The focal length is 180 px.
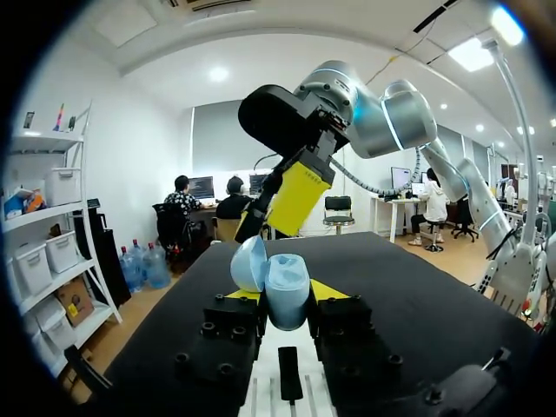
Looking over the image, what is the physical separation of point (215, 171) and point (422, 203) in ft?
11.791

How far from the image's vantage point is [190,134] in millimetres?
2638

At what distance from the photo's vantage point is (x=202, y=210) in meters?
2.086

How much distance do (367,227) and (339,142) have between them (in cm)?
305.3

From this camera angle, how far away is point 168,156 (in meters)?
2.423

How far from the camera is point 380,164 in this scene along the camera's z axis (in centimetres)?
268.3

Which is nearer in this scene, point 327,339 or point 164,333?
point 327,339

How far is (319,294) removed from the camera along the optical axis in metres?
0.092

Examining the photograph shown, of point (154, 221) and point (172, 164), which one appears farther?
point (172, 164)

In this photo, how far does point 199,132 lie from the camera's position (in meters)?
2.645

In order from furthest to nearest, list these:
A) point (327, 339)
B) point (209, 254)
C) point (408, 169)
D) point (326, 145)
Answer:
1. point (408, 169)
2. point (209, 254)
3. point (326, 145)
4. point (327, 339)

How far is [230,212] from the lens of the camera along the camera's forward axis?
1639mm

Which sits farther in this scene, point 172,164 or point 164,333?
point 172,164

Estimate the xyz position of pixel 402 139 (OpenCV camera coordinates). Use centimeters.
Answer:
(19.3, -12.1, 24.4)

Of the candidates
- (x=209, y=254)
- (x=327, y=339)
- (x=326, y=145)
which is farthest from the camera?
(x=209, y=254)

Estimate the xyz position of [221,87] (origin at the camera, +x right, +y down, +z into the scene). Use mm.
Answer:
(-956, -1843, 2122)

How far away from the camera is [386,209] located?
104.84 inches

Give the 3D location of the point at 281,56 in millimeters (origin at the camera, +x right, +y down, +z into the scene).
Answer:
(-57, -1832, 1568)

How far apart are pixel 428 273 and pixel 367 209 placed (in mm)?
2706

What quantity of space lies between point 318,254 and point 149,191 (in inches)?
99.07

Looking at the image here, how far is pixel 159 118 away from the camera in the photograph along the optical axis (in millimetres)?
2049

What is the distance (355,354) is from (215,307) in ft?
0.209

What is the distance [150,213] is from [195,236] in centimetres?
84.7
